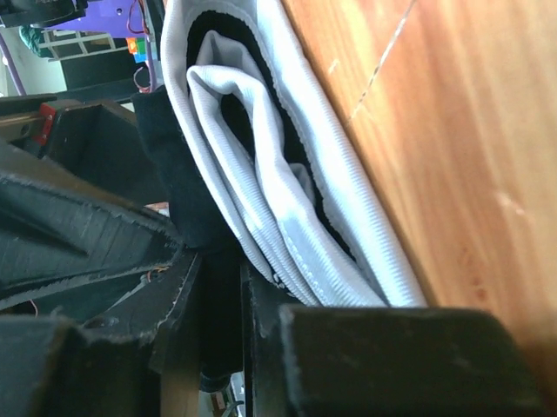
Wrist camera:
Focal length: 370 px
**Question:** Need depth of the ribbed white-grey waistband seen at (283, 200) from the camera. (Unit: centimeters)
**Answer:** 8.1 centimeters

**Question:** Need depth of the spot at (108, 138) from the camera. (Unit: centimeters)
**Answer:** 20.5 centimeters

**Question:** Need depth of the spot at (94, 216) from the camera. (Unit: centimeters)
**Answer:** 11.6 centimeters

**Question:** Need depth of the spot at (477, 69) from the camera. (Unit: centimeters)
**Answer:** 3.9 centimeters

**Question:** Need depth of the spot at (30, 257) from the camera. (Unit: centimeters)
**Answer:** 12.0 centimeters

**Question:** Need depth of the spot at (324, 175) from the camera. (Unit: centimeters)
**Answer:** 7.5 centimeters

